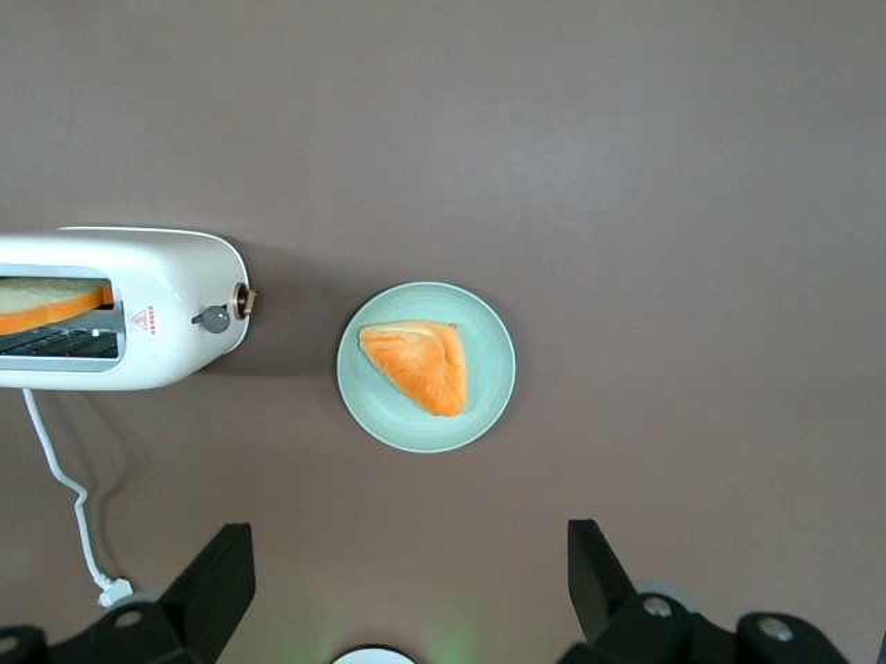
Does a 10 cm opening suffice to grasp the plate across its width? No.
So how far is the cream-white toaster seen at (154, 354) from the plate seen at (485, 401)? Give it in cm. Number only. 33.9
Which is nearest the camera out of the cream-white toaster and the plate? cream-white toaster
